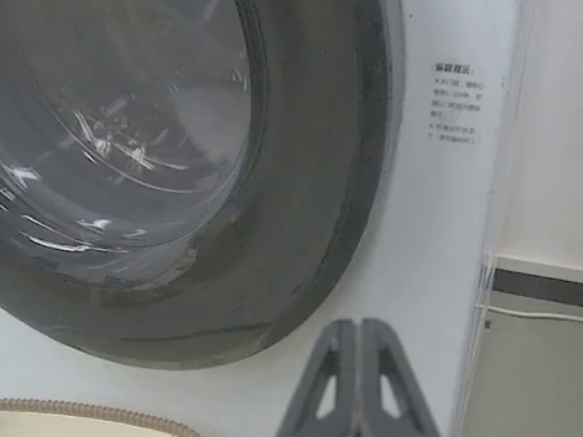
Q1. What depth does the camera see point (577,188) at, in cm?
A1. 87.9 cm

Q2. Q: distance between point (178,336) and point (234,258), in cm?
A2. 10.0 cm

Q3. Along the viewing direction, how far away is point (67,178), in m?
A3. 0.578 m

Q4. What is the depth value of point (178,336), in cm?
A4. 49.0 cm

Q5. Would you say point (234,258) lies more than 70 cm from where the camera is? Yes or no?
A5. No

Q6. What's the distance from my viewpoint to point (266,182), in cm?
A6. 39.9 cm

